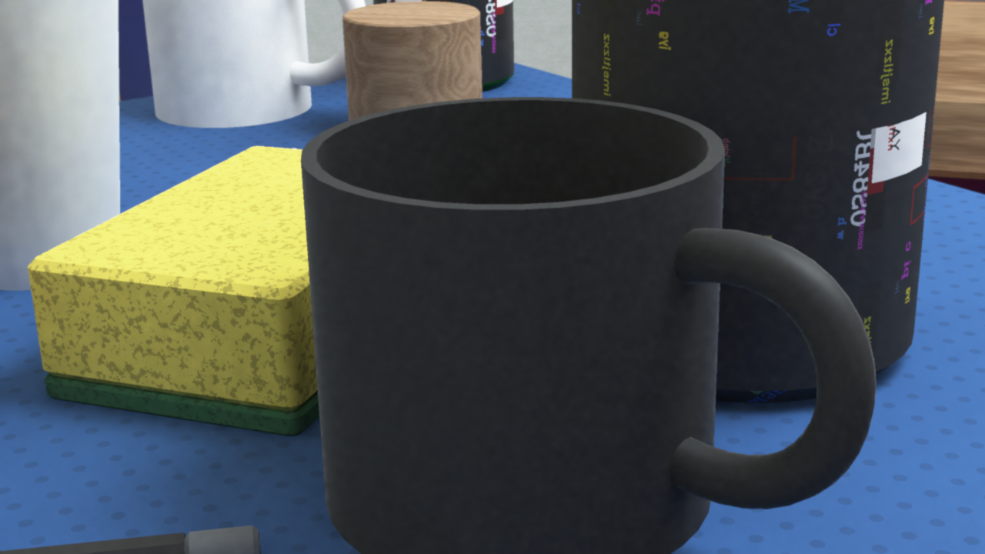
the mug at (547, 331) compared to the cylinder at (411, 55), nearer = The mug.
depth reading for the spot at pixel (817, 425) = 23.9 centimetres.
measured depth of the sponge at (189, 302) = 31.6 centimetres.
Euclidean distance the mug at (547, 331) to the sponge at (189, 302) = 11.0 centimetres.
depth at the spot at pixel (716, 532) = 27.7 centimetres.
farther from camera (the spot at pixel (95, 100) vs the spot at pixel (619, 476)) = The spot at pixel (95, 100).
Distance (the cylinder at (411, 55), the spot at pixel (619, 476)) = 31.6 centimetres.
